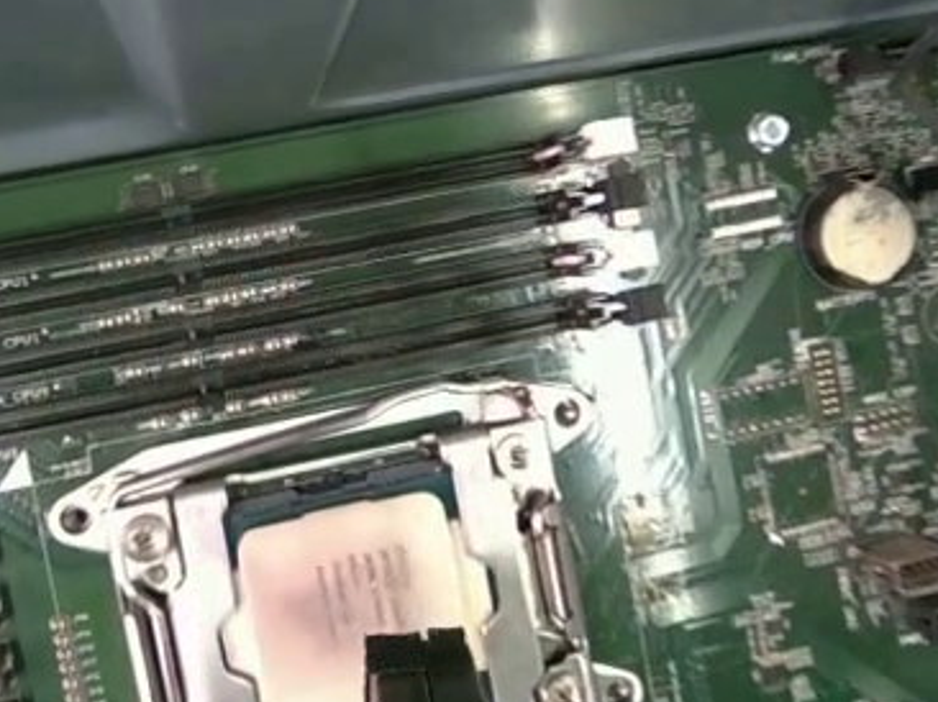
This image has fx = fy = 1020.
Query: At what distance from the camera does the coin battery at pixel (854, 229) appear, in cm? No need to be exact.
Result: 20 centimeters.
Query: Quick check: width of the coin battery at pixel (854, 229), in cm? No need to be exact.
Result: 2 centimeters.
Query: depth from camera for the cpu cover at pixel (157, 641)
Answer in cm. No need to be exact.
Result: 18 centimeters.
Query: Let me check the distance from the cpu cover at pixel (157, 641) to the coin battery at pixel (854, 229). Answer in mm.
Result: 154 millimeters.
